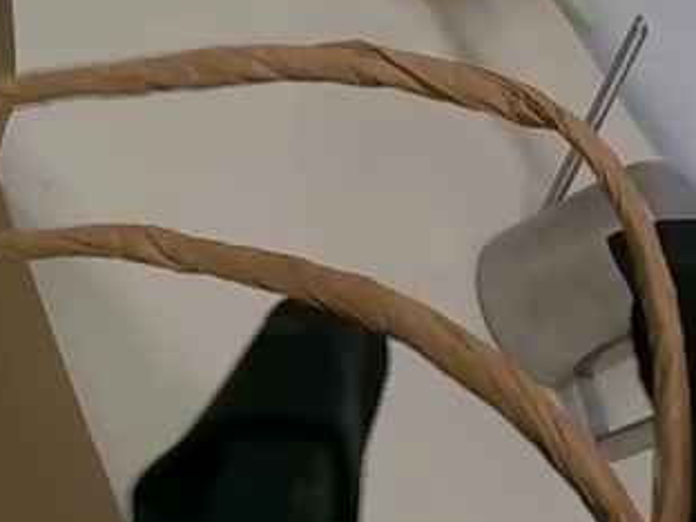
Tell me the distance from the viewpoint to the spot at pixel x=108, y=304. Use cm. About 27.4cm.
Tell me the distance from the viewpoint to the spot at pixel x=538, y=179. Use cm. About 45.5cm.
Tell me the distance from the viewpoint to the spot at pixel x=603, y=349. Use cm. About 36.3cm.
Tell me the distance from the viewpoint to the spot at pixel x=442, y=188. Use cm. About 40.1cm.
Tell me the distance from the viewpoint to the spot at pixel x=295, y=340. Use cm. About 7.6cm.
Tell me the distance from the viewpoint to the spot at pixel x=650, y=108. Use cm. About 55.4cm.
